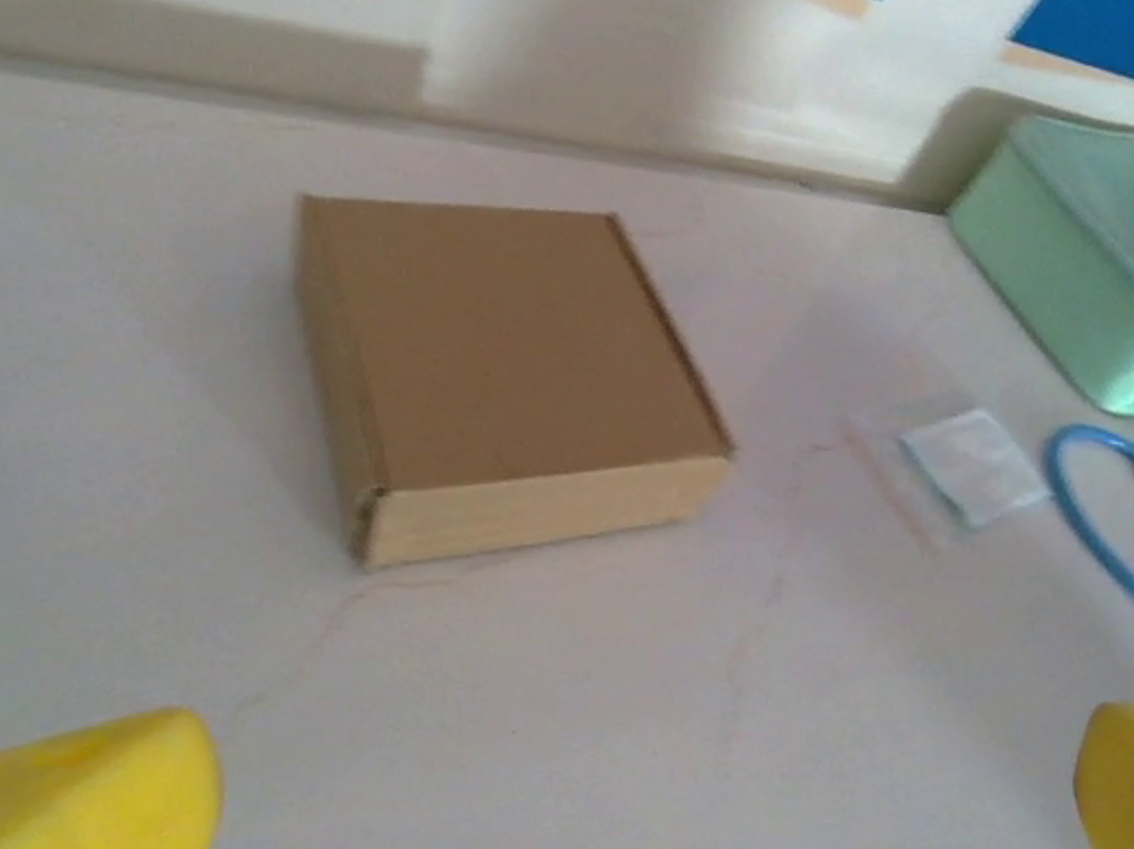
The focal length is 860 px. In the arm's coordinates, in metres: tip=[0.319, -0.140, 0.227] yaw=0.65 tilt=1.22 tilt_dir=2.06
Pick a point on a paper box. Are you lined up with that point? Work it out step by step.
Paper box: pixel (502, 368)
Where the gripper would land, going straight down: below the picture
Error right in the picture ≈ 0.005 m
Error up in the picture ≈ 0.213 m
Picture right, in the arm's axes = (cos(yaw), sin(yaw)) = (cos(0.65), sin(0.65)) = (0.796, 0.605)
Picture up, in the arm's axes = (-sin(yaw), cos(yaw)) = (-0.605, 0.796)
Move = error right × picture right + error up × picture up = 0.005 × (0.796, 0.605) + 0.213 × (-0.605, 0.796) = (-0.125, 0.173) m
New position = tip + move = (0.319, -0.140) + (-0.125, 0.173) = (0.194, 0.033) m
Distance to move = √((-0.125)² + 0.173²) = 0.213 m
Lined up (within 0.02 m)? 0.213 ≥ 0.02, so no
